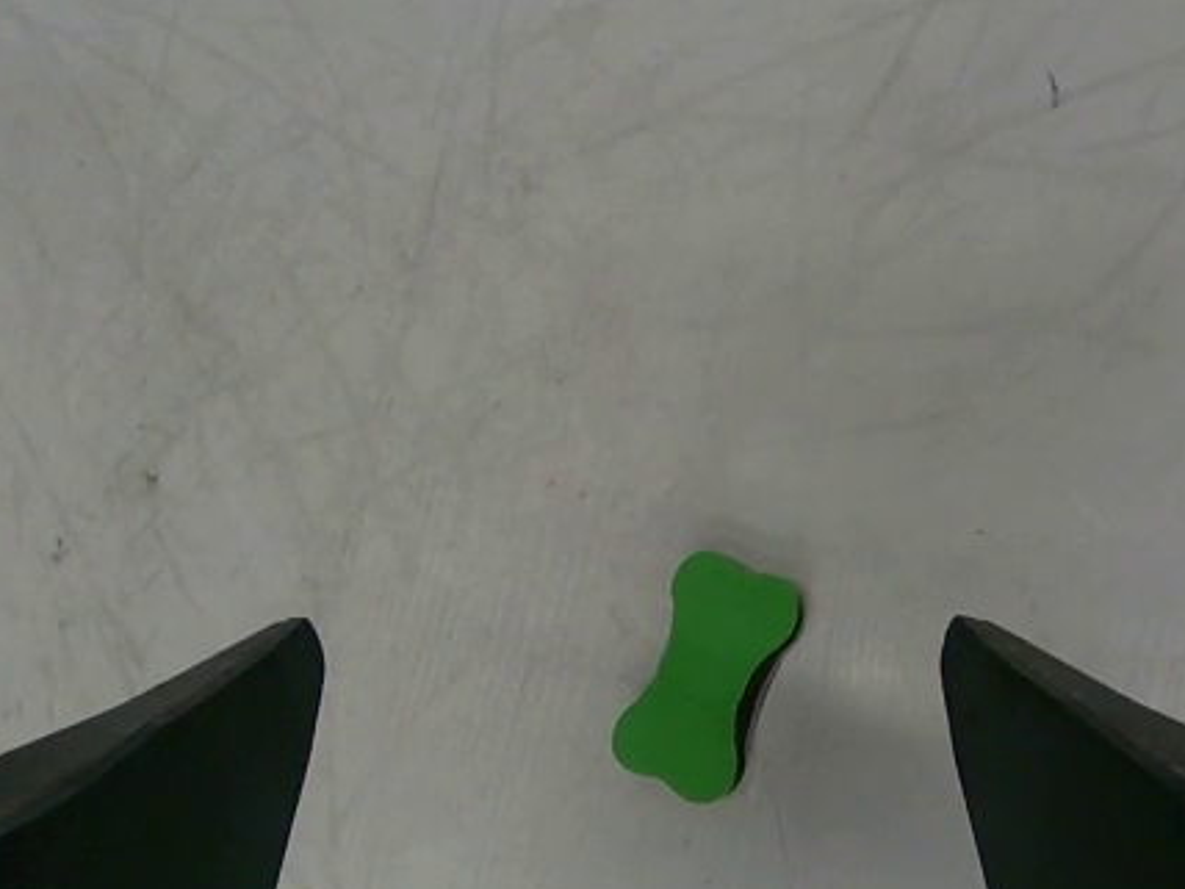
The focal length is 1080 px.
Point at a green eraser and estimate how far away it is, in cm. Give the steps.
Pixel: (735, 616)
Edge pixels: (666, 782), (749, 568)
Apparent span = √((749 - 666)² + (782 - 568)²) = 230 px
Physical span ≈ 6.9 cm
Depth = focal length × physical span / apparent span = 1080 × 6.9 / 230 = 32.4 cm
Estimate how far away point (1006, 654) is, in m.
0.127
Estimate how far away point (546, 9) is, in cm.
40.1
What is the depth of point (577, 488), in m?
0.364
